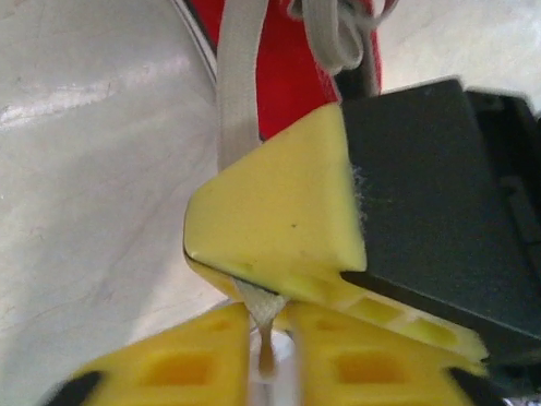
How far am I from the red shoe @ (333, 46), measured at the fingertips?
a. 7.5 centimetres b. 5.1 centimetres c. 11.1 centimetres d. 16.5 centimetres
a

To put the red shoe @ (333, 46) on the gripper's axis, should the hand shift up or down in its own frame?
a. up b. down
a

